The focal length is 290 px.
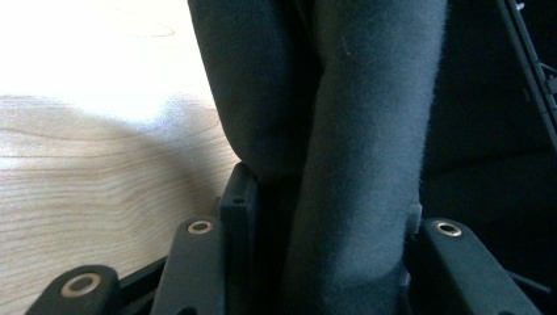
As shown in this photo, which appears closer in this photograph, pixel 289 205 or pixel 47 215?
pixel 289 205

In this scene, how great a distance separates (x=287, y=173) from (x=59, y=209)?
10.0cm

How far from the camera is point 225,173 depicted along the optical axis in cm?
19.8

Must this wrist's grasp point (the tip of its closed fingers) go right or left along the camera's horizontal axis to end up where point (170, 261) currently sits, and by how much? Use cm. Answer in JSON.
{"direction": "left", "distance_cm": 3.2}

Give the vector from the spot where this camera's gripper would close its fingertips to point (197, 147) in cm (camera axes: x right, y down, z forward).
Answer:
(-6.2, -1.4, 7.3)

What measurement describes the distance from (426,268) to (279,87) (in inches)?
2.21

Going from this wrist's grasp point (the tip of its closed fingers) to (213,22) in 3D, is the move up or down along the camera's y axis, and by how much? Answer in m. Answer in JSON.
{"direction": "up", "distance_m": 0.042}

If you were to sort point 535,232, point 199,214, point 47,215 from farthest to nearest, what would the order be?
point 535,232 → point 199,214 → point 47,215

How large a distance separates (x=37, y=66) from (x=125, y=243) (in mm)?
90

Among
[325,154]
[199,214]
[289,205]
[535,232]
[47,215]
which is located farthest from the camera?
[535,232]

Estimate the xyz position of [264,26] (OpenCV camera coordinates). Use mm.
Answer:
(-3, -32, 69)

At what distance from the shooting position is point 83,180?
12.8 cm

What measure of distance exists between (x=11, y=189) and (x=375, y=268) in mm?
132

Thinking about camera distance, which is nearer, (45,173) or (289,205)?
(289,205)

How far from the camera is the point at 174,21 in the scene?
0.672 ft

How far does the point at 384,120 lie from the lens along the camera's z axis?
51mm

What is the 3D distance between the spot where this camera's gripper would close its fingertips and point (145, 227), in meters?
0.087

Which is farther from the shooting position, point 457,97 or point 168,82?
point 457,97

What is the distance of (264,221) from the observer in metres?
0.092

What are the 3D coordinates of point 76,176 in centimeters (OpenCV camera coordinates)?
(-9.0, 0.8, 12.6)

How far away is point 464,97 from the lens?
898mm

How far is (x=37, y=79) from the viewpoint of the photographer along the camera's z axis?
12.6cm

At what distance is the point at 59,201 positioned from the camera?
119mm

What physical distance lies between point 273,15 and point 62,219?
4.62 inches

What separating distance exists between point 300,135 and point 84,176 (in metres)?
0.106

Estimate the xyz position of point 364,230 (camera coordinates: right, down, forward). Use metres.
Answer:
(0.017, 0.014, 0.055)

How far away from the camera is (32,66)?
0.126 meters
